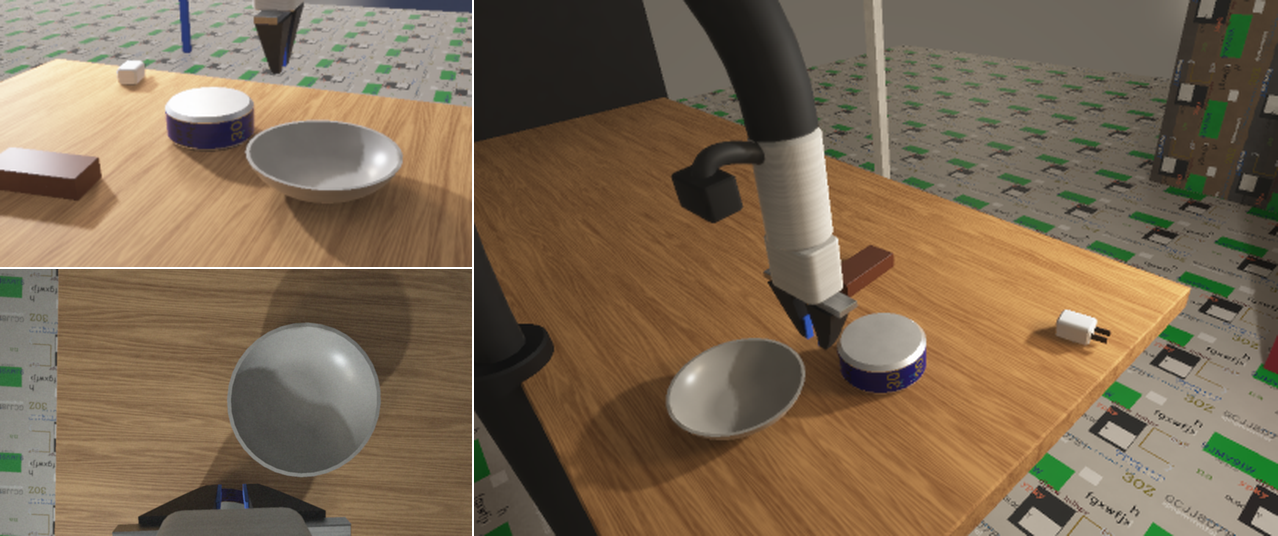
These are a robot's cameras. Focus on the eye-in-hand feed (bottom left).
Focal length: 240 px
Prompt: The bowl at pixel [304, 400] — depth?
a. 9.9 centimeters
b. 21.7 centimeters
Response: b

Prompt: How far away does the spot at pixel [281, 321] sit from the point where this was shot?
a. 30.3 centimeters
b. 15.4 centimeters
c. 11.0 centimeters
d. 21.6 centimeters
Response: d

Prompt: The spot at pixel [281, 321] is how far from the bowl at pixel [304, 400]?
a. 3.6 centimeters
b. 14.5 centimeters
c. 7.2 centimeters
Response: c

